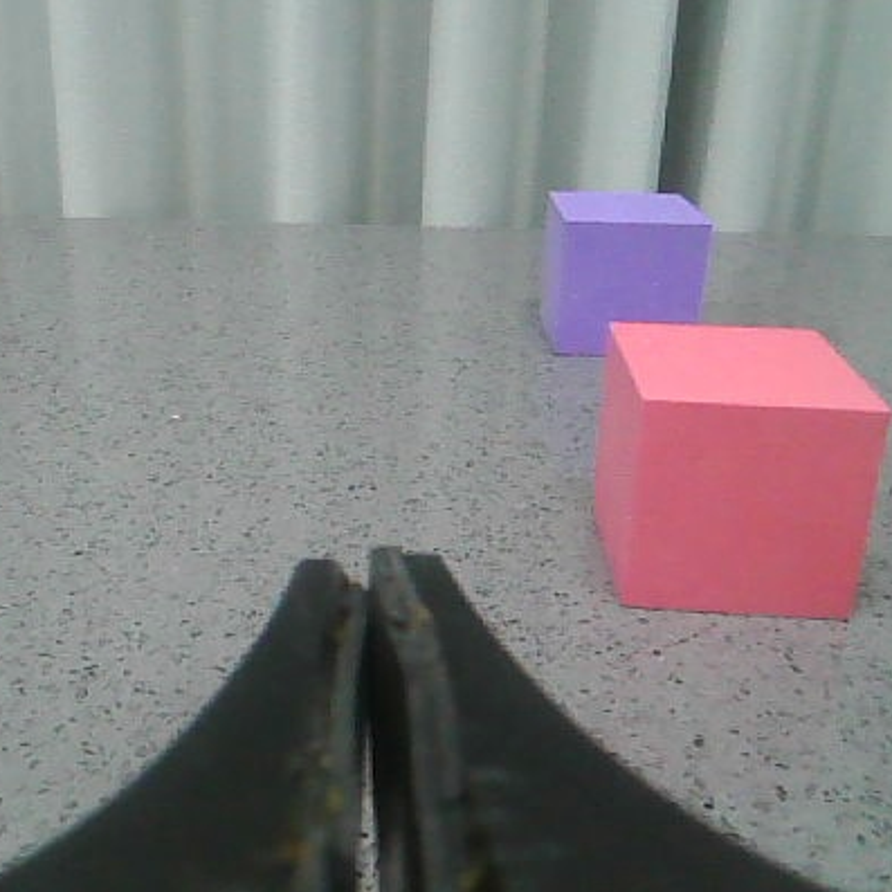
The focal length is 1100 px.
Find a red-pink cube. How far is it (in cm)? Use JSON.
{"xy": [744, 434], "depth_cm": 27.1}
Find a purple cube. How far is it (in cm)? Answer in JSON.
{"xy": [627, 255], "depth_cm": 45.5}
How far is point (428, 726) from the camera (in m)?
0.083
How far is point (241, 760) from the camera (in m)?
0.077
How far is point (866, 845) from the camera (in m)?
0.216
